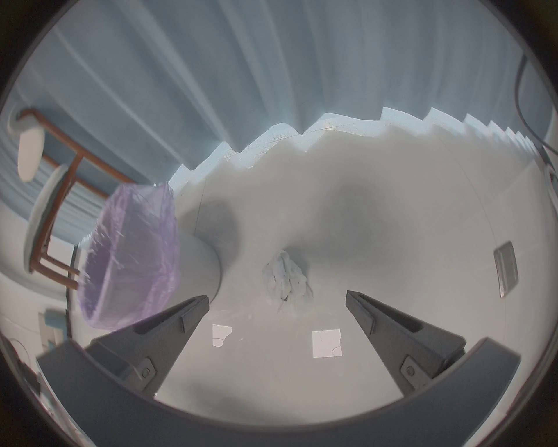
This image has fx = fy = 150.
**How much is the distance from the spot at pixel (314, 240) to the spot at pixel (337, 129), in cm? Format: JSON**
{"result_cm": 36.7}

**How much is the distance from the spot at pixel (412, 269) to the spot at pixel (270, 257), in cm? Format: JSON**
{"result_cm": 28.5}

**How much is the distance from the spot at pixel (230, 158) to the spot at pixel (300, 202), in cm? Format: JSON**
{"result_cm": 33.8}

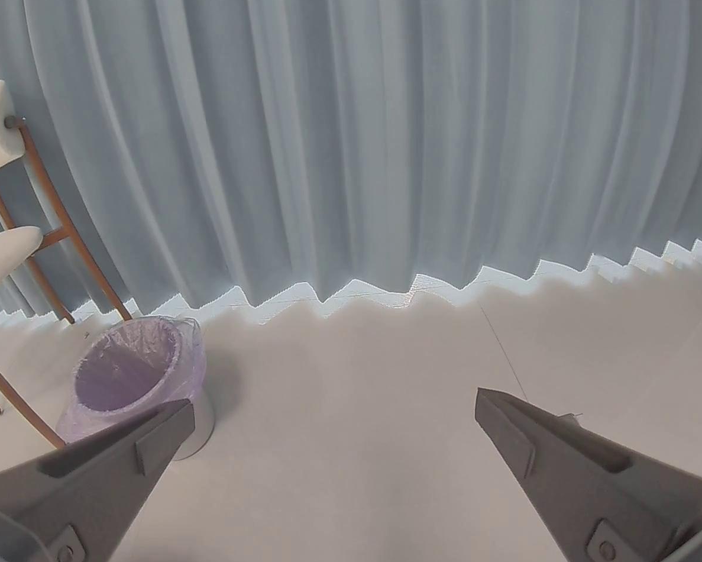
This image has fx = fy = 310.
**How much is the distance from the spot at pixel (602, 332) to the spot at pixel (514, 460), in cm? Format: JSON**
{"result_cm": 91.3}

**How much is the distance from the spot at pixel (401, 516) to the spot at pixel (106, 384), in cm? Format: JSON**
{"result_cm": 58.9}

**How much is the distance from the spot at pixel (240, 499) to the spot at pixel (434, 443), in cm? Format: JSON**
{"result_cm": 38.6}

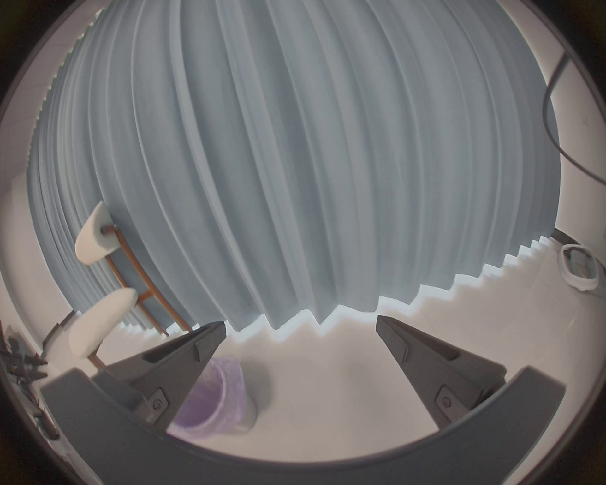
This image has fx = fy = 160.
**How much is the distance from the spot at pixel (412, 180) to the spot at pixel (321, 163), in cm? Format: JSON**
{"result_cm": 27.8}

**How much is the distance from the spot at pixel (223, 369) to the spot at pixel (227, 137), in cm? Format: JSON**
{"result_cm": 64.6}

**How much is the distance from the spot at pixel (348, 184) to the spot at pixel (342, 326), in cm? Format: JSON**
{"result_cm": 57.1}

